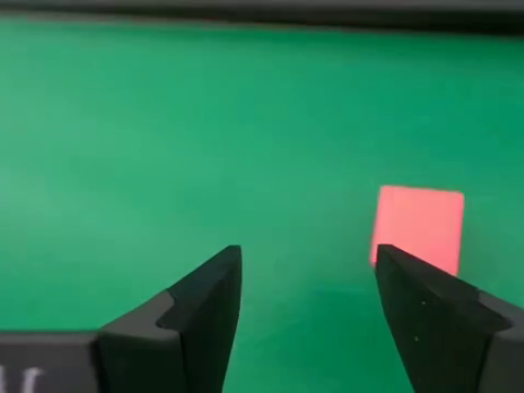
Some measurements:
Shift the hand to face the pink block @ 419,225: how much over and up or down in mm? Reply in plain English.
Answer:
Roughly 44 mm right and 0 mm up.
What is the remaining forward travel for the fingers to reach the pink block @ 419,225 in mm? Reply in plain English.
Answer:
24 mm along the approach axis.
